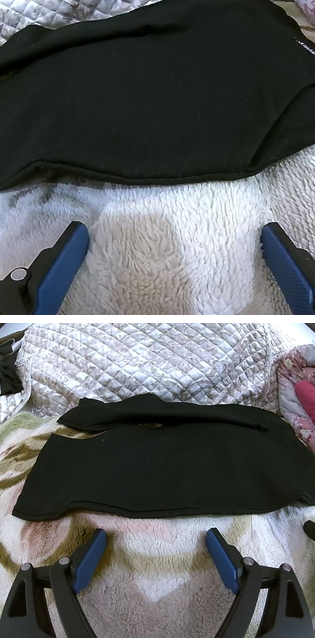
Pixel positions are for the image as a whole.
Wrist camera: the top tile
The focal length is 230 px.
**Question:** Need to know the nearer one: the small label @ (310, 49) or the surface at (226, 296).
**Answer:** the surface at (226, 296)

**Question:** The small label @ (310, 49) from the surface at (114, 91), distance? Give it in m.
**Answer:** roughly 0.187 m

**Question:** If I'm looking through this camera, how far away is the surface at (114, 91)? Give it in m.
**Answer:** roughly 0.162 m

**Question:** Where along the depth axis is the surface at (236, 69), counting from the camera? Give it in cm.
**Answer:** roughly 15.7 cm

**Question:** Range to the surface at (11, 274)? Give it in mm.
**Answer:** roughly 66 mm

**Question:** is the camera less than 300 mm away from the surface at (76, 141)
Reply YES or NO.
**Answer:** YES

